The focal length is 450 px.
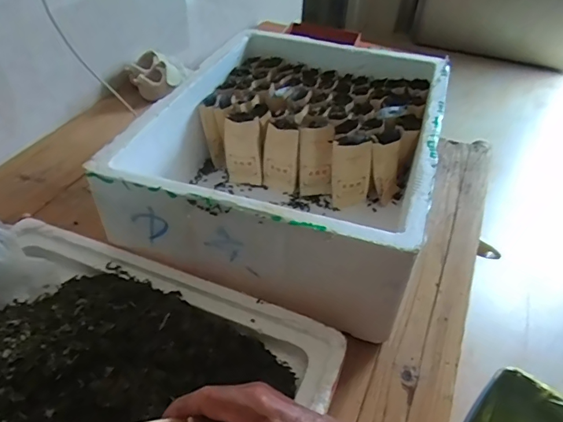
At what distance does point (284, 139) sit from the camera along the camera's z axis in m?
0.635

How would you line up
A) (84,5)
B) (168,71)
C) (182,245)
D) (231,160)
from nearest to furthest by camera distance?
1. (182,245)
2. (231,160)
3. (84,5)
4. (168,71)

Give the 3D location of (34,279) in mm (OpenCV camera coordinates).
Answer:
(-266, 74, 492)

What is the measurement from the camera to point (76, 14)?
792mm

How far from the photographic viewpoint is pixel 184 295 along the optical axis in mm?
515

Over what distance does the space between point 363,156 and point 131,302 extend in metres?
0.349

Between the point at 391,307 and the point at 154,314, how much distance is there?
24.6 centimetres

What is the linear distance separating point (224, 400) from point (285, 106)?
456mm

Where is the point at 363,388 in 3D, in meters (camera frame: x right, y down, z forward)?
(0.088, 0.192, 0.485)

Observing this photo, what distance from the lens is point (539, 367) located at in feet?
4.058

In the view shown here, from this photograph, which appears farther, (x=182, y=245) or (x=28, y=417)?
(x=182, y=245)

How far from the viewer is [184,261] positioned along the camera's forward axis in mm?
540

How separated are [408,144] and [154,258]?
397 mm

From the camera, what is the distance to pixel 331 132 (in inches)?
24.50

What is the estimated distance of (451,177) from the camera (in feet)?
2.518

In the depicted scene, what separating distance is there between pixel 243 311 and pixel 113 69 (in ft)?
2.108

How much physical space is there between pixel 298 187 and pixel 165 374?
0.343m

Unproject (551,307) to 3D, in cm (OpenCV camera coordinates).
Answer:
(75.7, 27.2, 124.7)

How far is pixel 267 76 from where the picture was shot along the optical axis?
74.1cm

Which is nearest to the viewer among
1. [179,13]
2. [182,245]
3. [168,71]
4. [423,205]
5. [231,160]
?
[423,205]

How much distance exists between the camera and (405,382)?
0.490m

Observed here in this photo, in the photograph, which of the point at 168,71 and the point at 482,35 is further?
the point at 482,35

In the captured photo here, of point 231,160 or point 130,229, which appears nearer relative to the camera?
point 130,229
